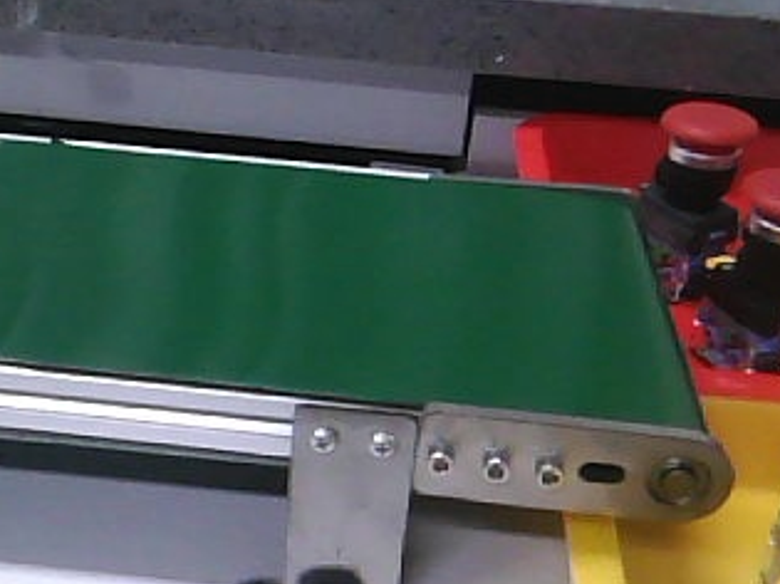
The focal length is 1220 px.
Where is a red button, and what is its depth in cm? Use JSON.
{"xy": [699, 124], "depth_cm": 48.5}
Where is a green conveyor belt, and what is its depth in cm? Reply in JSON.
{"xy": [182, 268], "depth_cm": 37.8}
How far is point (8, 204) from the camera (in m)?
0.41
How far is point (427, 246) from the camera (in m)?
0.40
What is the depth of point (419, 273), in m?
0.38
